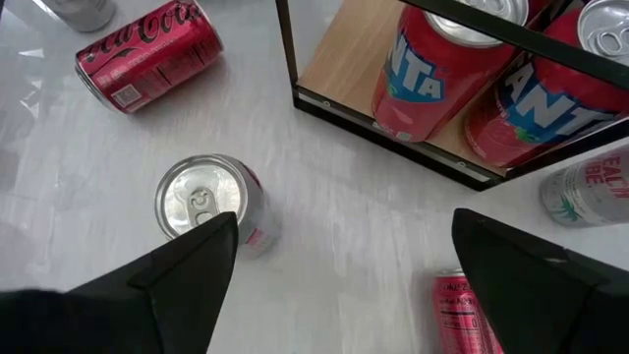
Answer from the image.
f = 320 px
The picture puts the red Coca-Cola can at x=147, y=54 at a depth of 27.5 cm.
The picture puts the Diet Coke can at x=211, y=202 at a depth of 18.2 cm.
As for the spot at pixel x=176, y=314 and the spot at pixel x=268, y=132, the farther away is the spot at pixel x=268, y=132.
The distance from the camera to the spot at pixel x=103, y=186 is 31.3 cm.
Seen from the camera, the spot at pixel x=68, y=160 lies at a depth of 32.0 cm.
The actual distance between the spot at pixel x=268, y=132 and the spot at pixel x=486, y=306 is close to 26.7 cm.
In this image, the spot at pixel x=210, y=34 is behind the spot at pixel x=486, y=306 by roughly 20.3 cm.
